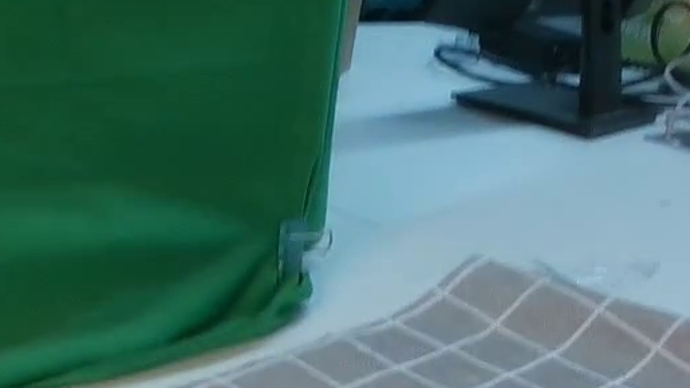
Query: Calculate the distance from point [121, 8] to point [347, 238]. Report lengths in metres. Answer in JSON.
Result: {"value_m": 0.327}
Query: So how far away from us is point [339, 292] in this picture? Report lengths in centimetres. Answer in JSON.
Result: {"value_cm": 72.6}
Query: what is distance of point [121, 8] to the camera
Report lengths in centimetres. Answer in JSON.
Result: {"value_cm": 53.7}
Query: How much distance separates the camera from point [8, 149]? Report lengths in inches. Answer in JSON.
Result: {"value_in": 20.2}
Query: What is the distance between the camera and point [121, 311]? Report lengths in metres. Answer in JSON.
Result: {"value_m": 0.587}
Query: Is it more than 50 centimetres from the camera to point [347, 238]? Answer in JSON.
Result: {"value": true}
